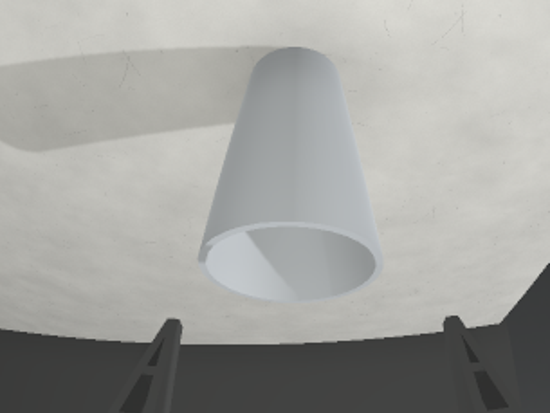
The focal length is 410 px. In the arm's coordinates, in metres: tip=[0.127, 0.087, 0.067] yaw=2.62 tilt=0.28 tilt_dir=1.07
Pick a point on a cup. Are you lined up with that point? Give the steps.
Cup: pixel (293, 186)
Going straight down, the gripper lands at: (309, 76)
Gap right in the image ≈ -0.006 m
Gap up in the image ≈ 0.027 m (as if seen from straight overhead; perspective puts the point's pixel below the landing spot)
Image right, in the arm's axes = (cos(yaw), sin(yaw)) = (cos(2.62), sin(2.62)) = (-0.867, 0.498)
Image up, in the arm's axes = (-sin(yaw), cos(yaw)) = (-0.498, -0.867)
Move = gap right · image right + gap up · image up = -0.006 · (-0.867, 0.498) + 0.027 · (-0.498, -0.867) = (-0.008, -0.026) m
Target = tip + move = (0.127, 0.087) + (-0.008, -0.026) = (0.119, 0.061) m
Distance to move = √((-0.008)² + (-0.026)²) = 0.027 m
Lined up (within 0.02 m)? 0.027 ≥ 0.02, so no
